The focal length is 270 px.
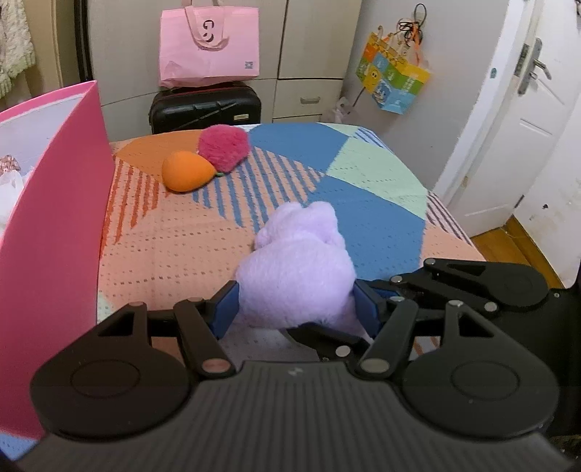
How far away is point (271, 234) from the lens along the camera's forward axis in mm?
185

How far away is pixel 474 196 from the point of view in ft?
3.10

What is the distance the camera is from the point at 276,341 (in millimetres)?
170

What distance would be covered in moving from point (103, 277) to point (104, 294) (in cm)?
1.6

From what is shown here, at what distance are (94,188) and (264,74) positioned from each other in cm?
95.2

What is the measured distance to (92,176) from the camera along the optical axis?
0.611ft

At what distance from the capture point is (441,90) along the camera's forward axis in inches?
27.73

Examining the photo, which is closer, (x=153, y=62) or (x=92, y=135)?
(x=92, y=135)

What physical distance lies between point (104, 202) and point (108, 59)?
78.5cm

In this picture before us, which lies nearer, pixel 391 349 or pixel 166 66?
pixel 391 349

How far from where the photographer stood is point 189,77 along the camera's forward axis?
0.69m

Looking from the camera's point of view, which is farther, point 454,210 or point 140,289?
point 454,210

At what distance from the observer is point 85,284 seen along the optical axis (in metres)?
0.15

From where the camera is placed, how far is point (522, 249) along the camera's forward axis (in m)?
1.27

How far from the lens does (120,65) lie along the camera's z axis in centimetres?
65.4

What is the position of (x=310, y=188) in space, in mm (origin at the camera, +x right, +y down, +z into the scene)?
(18, -37, 282)

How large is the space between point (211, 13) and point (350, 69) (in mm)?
699

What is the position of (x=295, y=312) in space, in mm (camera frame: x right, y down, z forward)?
(1, 47, 139)

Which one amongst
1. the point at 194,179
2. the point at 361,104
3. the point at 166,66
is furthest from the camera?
the point at 361,104

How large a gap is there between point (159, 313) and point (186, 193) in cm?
18.5

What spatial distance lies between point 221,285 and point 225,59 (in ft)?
2.55

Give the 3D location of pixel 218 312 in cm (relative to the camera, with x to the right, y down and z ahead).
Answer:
(-3.3, 3.9, 11.1)

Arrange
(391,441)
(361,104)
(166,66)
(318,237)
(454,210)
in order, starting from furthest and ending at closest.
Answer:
(361,104)
(454,210)
(166,66)
(318,237)
(391,441)
